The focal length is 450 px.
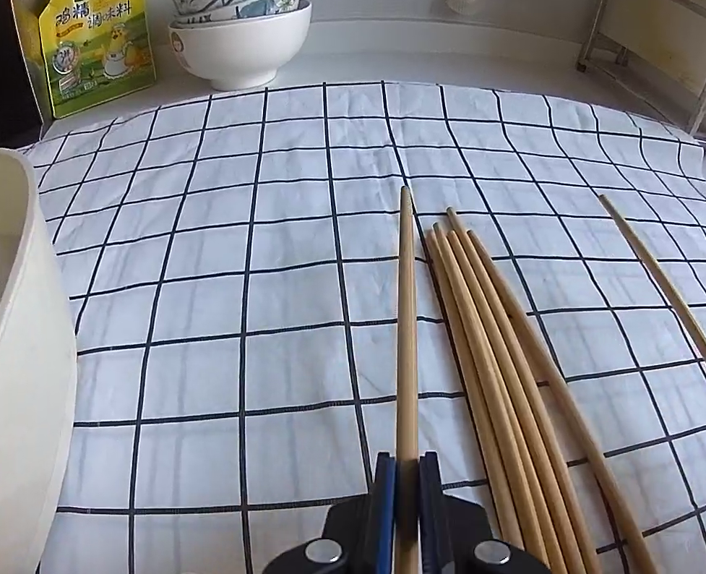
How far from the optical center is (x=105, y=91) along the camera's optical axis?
396mm

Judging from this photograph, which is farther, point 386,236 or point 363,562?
point 386,236

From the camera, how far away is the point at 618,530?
5.18 inches

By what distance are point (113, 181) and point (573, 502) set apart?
0.337 m

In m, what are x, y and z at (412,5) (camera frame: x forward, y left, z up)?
(0.445, -0.057, 0.337)

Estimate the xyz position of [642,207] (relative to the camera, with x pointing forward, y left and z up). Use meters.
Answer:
(0.278, -0.212, 0.068)

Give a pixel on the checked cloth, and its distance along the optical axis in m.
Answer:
(233, 275), 0.220 m

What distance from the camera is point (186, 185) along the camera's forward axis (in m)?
0.275

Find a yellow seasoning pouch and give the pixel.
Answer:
[92, 32]

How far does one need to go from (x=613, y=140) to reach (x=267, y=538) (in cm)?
39.9

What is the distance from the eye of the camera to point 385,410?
0.555 feet

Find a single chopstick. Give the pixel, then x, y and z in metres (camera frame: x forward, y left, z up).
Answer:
(699,335), at (0.174, -0.175, -0.018)

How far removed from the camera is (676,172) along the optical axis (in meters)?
0.330

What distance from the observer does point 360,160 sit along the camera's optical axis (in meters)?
0.292

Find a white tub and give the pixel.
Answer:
[9,376]

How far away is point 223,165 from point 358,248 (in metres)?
0.126

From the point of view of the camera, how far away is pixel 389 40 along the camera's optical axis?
46.9cm

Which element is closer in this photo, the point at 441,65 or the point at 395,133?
the point at 395,133

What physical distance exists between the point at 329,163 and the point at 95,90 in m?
0.316

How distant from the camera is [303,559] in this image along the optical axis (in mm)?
70
